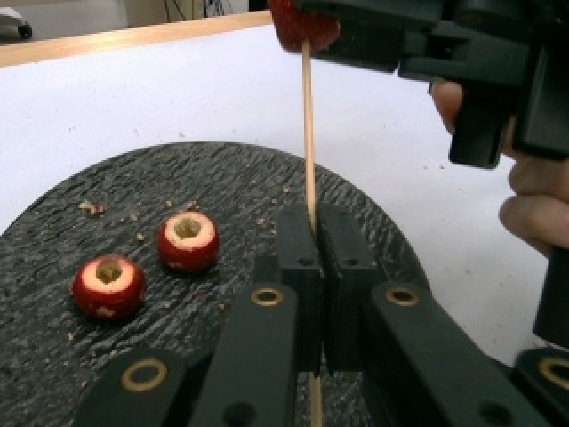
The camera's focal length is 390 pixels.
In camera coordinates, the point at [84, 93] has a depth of 31.6 centimeters.
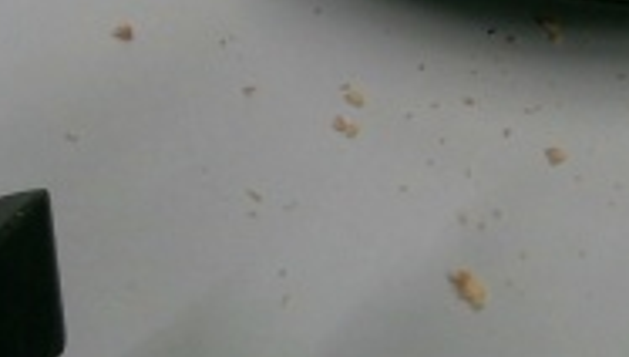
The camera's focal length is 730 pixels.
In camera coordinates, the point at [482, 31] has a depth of 17.0 centimeters.
